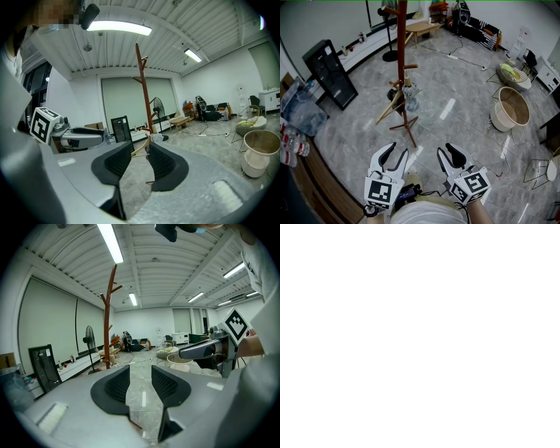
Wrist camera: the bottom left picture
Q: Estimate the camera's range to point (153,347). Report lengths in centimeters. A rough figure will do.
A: 404cm
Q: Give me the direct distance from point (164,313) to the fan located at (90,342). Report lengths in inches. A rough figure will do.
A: 165in
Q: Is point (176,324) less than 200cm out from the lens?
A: no
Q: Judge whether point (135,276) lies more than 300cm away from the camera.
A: no
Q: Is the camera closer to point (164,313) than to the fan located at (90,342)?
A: no
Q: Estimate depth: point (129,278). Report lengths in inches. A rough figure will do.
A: 66in
